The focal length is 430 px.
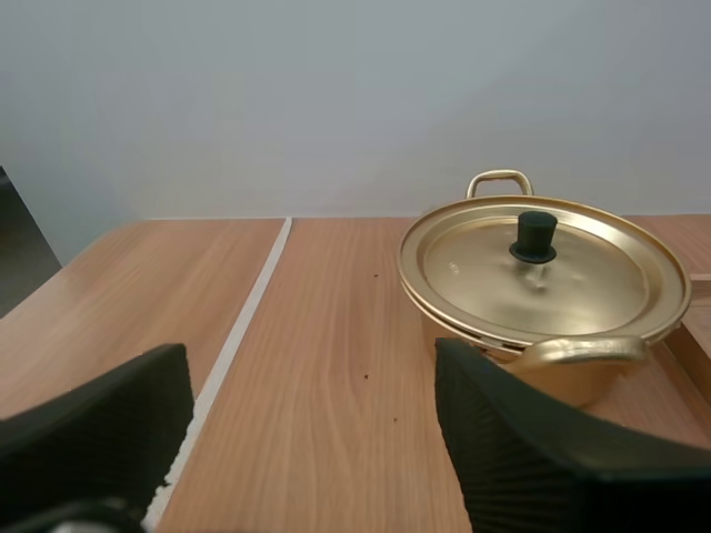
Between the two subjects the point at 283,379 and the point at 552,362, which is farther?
the point at 283,379

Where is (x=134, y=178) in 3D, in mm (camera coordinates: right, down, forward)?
(-266, -101, 499)

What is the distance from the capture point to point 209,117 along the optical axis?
1.479 ft

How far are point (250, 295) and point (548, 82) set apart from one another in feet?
1.111

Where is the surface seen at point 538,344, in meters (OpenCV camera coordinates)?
(0.080, 0.037, 0.198)

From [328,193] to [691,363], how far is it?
36.0 cm

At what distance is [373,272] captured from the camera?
406 mm

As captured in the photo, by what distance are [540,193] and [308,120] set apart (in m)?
0.259

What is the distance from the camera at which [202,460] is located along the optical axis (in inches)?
9.76

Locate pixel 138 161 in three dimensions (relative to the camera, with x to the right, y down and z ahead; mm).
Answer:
(-256, -118, 488)

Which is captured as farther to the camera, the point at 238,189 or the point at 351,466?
the point at 238,189

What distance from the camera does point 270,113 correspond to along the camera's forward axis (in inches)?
17.43

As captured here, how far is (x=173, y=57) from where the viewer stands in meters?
0.419

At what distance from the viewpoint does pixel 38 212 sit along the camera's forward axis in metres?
0.538

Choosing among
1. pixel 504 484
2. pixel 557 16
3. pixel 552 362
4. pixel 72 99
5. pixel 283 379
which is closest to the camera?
pixel 504 484

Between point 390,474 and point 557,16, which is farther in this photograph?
point 557,16

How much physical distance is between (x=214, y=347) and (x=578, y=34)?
40.6cm

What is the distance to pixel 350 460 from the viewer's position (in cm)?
24.4

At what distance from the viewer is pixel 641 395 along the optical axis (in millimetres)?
269

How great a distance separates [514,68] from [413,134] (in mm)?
111

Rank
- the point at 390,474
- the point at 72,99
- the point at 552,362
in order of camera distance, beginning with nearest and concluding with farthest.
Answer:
1. the point at 552,362
2. the point at 390,474
3. the point at 72,99

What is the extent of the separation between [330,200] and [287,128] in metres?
0.092

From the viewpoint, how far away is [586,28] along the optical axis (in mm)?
374
